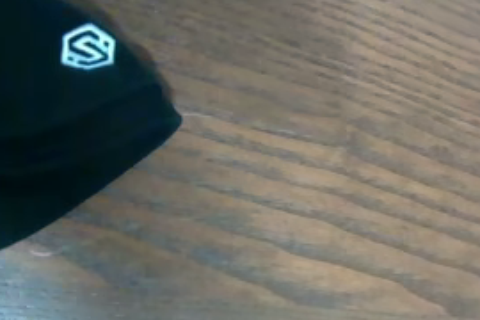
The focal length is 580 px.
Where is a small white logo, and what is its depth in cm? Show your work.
Location: (86, 43)
Edge pixels: (62, 44), (113, 49)
Span in pixels = sqrt((113 - 62)^2 + (49 - 44)^2) = 51 px
Physical span: about 1.7 cm
Distance = focal length * physical span / span in pixels = 580 * 1.7 / 51 = 19.3 cm
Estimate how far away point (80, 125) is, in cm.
19.6
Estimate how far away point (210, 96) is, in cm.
22.9
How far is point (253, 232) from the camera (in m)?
0.239
